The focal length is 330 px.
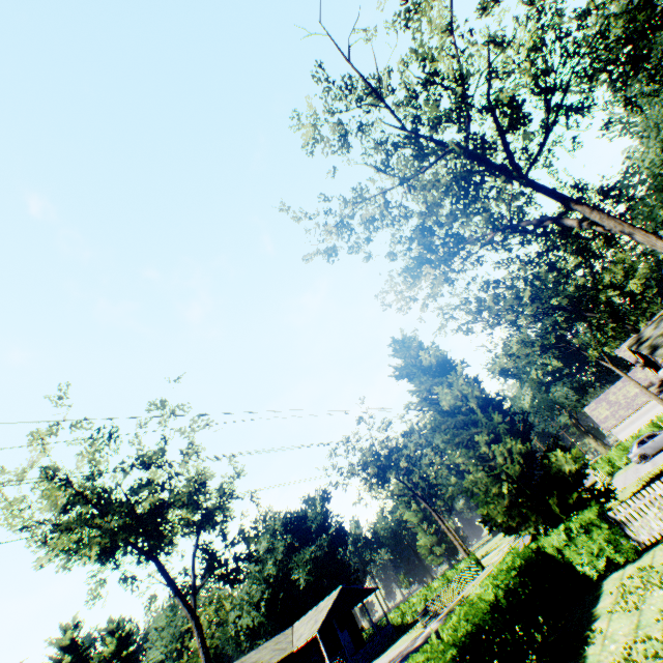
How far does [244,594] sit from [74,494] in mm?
42706

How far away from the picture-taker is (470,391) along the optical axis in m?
21.5

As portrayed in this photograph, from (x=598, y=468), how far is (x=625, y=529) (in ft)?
113

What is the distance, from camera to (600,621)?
9234mm

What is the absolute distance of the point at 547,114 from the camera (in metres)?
14.5

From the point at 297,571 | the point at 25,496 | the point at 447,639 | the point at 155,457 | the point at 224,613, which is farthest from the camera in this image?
the point at 224,613

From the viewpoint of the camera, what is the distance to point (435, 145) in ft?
57.8

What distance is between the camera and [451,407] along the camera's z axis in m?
22.1

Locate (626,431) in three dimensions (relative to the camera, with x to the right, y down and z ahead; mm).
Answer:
(42314, 14352, 47594)

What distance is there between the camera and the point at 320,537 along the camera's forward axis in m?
56.8

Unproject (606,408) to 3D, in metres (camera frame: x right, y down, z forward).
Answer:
(42.68, 11.98, 51.44)

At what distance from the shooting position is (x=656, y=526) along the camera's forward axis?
1129 centimetres

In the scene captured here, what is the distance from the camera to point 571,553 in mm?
12414

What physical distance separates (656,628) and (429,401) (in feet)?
52.8

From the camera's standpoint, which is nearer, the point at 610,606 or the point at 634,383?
the point at 610,606

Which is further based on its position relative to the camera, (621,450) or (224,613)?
(224,613)

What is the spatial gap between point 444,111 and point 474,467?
62.0 feet

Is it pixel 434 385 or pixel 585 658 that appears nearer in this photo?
pixel 585 658

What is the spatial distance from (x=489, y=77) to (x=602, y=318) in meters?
32.0

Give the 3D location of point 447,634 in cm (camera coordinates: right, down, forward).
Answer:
(288, 756, 827)

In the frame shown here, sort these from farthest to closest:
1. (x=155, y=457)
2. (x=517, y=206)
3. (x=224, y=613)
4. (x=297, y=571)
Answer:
(x=224, y=613) > (x=297, y=571) > (x=155, y=457) > (x=517, y=206)

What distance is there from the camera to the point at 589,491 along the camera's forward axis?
59.1 ft

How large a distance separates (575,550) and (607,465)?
3402 cm
